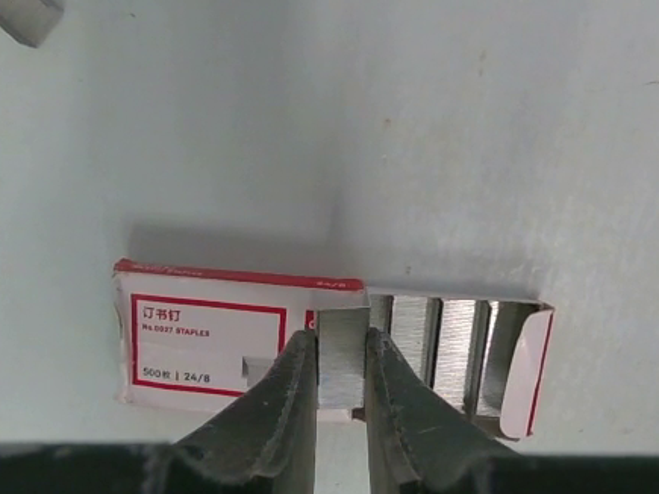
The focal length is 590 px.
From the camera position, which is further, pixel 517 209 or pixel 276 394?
pixel 517 209

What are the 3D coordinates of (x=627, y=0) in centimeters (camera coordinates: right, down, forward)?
(7.5, -6.2, 15.0)

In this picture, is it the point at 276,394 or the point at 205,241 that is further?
the point at 205,241

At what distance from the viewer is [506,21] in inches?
6.01

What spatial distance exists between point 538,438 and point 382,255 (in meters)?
0.074

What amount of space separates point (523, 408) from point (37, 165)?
152 millimetres

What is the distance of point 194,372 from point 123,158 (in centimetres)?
6.2

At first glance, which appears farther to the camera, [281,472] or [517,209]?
[517,209]

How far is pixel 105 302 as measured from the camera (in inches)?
6.80

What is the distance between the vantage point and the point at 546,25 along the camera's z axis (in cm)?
15.2

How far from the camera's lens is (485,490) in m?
0.034

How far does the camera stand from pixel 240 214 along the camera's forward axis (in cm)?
16.6

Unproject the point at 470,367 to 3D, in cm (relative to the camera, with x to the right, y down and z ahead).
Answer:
(4.0, 3.4, 16.5)

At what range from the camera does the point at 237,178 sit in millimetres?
164

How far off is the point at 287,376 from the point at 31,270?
0.102 meters

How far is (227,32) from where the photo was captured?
0.158m

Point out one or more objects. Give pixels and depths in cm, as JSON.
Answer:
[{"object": "red-and-white staple box", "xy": [218, 335], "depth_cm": 16.0}]

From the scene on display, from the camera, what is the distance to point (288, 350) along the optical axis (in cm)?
12.8
